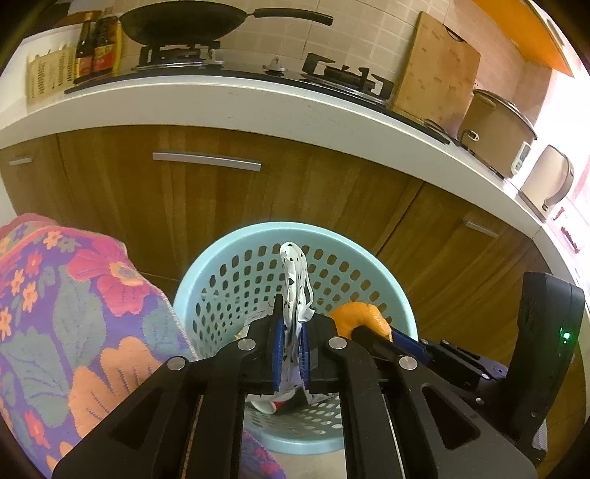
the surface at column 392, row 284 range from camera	10.7 inches
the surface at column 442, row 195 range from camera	11.6 inches
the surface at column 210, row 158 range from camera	9.7 inches
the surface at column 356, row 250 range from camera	11.7 inches
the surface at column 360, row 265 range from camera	11.9 inches
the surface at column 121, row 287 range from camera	5.2 inches
